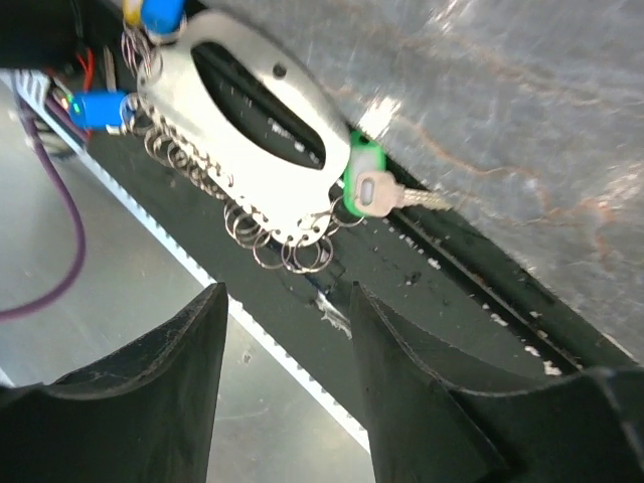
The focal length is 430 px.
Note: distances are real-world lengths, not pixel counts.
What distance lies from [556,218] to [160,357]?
0.590 ft

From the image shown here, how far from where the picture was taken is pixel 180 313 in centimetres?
11.6

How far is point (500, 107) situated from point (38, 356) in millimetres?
488

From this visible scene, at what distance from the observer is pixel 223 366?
316 millimetres

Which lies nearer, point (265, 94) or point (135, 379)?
point (135, 379)

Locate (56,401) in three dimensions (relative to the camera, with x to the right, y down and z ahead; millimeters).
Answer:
(-26, 16, 41)

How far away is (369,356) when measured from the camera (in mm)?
115

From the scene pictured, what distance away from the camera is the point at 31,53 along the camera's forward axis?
0.249m

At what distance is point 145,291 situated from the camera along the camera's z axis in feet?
1.093

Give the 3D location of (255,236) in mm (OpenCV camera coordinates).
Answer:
(-42, -3, 268)

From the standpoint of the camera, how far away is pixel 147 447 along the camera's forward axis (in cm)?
6.7

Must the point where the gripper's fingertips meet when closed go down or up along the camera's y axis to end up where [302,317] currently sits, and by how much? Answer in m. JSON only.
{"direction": "down", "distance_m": 0.029}

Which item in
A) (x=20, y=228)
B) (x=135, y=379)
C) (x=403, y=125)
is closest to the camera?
(x=135, y=379)

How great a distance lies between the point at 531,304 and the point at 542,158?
7.0 centimetres

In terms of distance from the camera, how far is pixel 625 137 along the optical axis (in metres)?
0.179

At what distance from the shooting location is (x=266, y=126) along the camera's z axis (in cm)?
24.7

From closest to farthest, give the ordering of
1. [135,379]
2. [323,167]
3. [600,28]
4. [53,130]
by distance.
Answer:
[135,379] < [600,28] < [323,167] < [53,130]

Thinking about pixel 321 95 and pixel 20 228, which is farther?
pixel 20 228

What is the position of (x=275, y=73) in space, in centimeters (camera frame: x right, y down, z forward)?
(-2.6, -9.1, 23.4)

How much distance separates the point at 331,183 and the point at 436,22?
0.091 meters

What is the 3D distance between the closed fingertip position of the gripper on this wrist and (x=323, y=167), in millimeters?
106

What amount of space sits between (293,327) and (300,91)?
0.142m

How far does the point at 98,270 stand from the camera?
13.93 inches

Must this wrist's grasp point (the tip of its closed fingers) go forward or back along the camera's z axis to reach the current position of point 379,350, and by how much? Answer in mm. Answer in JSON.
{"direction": "back", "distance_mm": 46}

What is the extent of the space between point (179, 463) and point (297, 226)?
17.2cm

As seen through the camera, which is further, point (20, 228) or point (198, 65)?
point (20, 228)

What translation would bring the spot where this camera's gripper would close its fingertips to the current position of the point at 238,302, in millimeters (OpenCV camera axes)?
(-44, 23, 141)
